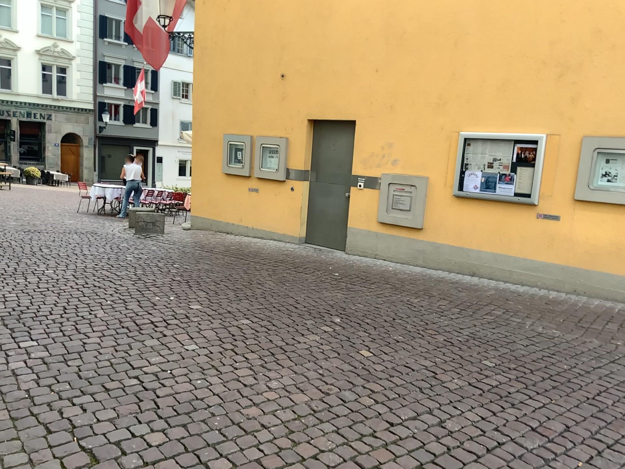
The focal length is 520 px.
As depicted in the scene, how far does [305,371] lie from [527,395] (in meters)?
1.41

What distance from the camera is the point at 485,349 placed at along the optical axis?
4137mm

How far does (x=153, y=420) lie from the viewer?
2.63 m

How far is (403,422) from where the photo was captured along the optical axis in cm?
281

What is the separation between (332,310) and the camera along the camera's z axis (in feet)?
16.2

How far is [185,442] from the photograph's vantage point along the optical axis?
2.46 meters

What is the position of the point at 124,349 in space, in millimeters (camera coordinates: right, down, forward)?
(-1240, 776, 3527)

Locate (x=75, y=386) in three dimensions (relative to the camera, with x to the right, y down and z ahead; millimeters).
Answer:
(-1309, 853, 2938)

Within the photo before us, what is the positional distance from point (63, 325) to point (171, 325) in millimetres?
788

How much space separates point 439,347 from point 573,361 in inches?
39.6

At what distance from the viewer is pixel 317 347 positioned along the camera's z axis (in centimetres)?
391

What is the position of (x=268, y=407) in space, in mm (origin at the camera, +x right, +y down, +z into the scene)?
(-215, 956, 2875)

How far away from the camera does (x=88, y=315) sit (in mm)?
4219

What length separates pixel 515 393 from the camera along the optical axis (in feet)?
10.8

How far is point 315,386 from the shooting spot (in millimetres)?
3215
